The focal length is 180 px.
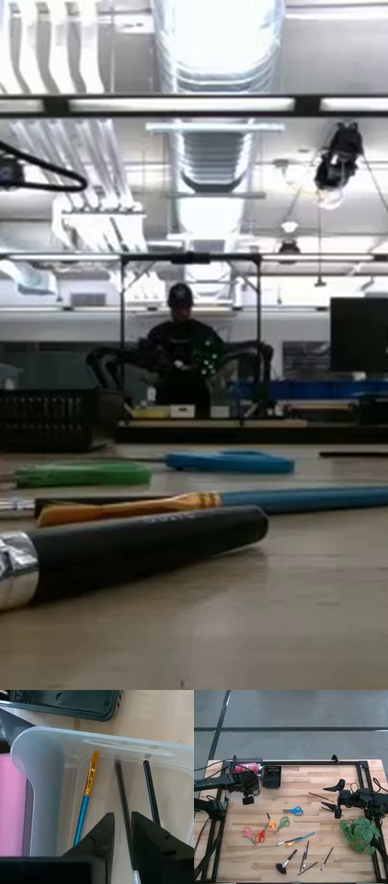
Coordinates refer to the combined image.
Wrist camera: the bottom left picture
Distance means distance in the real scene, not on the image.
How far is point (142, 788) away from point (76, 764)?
7.1 cm

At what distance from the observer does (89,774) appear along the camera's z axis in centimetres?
17.5

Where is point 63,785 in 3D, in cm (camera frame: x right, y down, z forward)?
(-3.6, -0.1, 19.1)

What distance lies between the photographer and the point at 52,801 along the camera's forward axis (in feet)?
0.563

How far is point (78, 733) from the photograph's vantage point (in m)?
0.094

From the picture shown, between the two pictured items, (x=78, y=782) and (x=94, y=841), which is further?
(x=78, y=782)

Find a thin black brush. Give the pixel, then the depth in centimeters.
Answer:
[121, 788], 16.9 centimeters

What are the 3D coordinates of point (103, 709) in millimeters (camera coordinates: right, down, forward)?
(6, -72, 163)

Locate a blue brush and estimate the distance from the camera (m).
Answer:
(86, 805), 0.181 m

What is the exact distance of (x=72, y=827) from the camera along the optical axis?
7.66 inches

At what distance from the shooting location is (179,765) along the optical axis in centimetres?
14.9

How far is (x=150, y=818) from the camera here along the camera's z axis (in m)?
0.163

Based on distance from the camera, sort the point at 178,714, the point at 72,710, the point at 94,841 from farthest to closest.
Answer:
1. the point at 72,710
2. the point at 178,714
3. the point at 94,841

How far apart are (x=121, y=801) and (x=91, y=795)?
0.106 feet

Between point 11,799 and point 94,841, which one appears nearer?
point 94,841

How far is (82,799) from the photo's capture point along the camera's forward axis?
183 mm

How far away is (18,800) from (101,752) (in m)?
0.086

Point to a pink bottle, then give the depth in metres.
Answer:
[10, 808], 0.151 metres

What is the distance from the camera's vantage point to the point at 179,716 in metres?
0.144

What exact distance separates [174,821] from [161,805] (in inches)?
0.73
